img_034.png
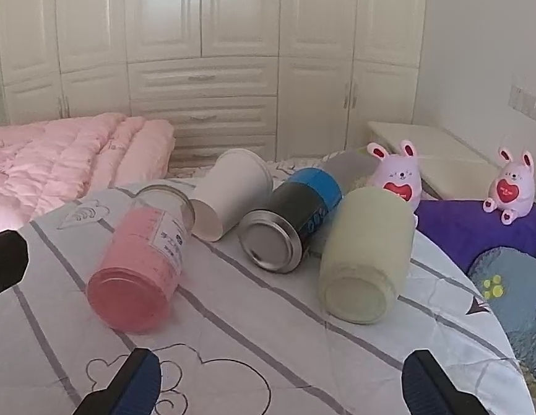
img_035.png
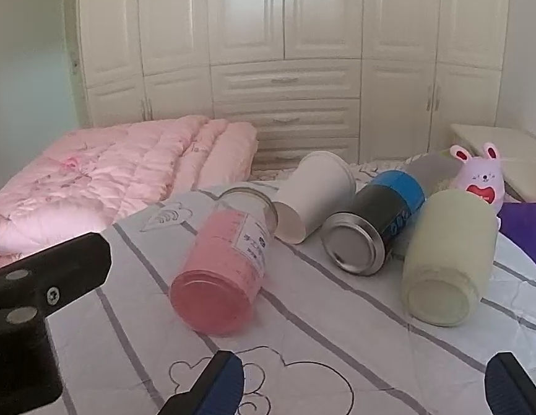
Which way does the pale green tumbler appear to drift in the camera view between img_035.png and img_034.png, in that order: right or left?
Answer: Left.
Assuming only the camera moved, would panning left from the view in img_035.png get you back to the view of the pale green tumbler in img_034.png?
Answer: No.
